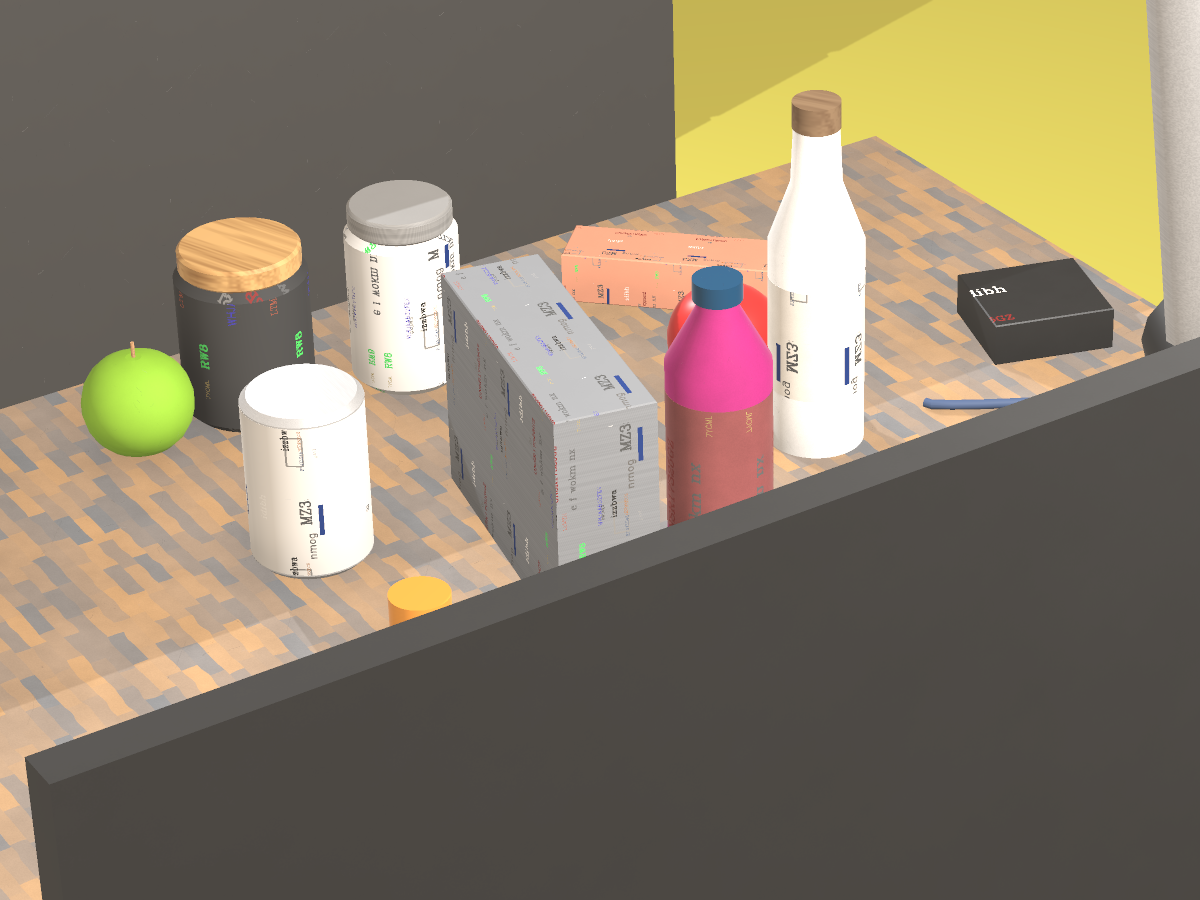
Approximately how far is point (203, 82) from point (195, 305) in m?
0.44

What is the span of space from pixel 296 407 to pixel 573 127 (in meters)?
0.81

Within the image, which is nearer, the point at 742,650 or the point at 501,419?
the point at 742,650

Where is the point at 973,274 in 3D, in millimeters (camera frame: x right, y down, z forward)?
(246, -116, 2557)

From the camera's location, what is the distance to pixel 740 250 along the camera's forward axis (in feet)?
8.47

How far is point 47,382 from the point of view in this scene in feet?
9.37

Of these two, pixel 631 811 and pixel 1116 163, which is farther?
pixel 1116 163

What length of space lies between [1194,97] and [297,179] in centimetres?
92.7

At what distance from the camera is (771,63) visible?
4.47m

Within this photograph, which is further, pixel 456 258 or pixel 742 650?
pixel 456 258

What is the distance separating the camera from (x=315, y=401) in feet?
7.45

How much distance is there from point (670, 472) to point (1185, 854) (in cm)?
66.1

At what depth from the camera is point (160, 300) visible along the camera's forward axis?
2.88 meters

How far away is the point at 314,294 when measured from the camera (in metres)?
2.95

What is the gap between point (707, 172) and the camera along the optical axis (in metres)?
4.23

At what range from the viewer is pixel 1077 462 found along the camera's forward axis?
5.087 feet

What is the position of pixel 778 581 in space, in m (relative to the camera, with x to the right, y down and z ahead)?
(0.068, 0.050, 1.487)
